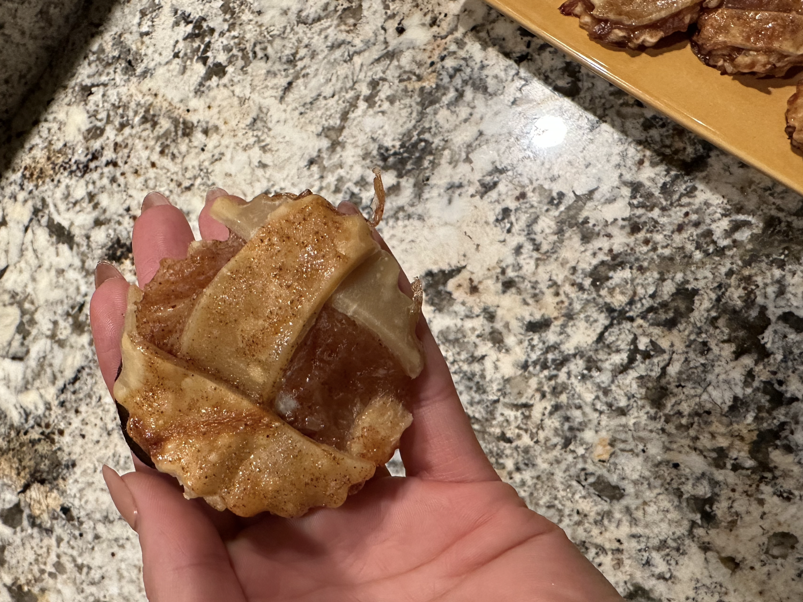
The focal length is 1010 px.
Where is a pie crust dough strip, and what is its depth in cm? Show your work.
Pixel: (229, 438)
Opposite edges: (119, 377), (344, 500)
Size in the image = sqrt((344 - 119)**2 + (500 - 377)**2) = 256 px
Real size ~ 5.2 cm
Distance from the camera = focal length * real size / size in the image = 1010 * 5.2 / 256 = 20.5 cm
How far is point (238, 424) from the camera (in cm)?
20.4
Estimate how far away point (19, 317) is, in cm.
29.7
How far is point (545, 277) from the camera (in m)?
0.265
